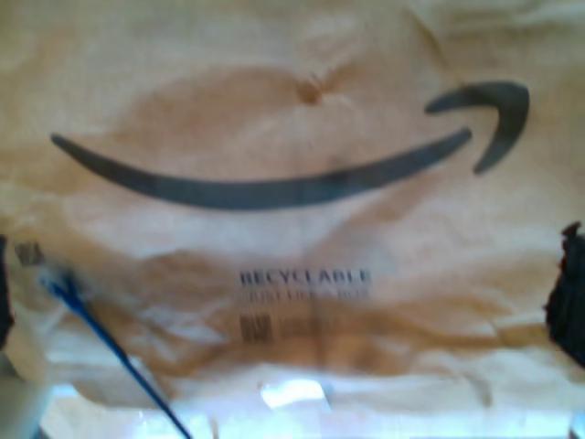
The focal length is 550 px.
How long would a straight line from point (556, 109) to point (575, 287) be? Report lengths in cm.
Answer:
24.1 centimetres
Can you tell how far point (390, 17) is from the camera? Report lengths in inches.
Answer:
12.6 inches
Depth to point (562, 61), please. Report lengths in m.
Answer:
0.317 metres
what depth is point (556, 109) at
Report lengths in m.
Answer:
0.332 metres
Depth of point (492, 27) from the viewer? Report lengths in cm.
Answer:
32.6 centimetres
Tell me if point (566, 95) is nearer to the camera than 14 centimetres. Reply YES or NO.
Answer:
NO
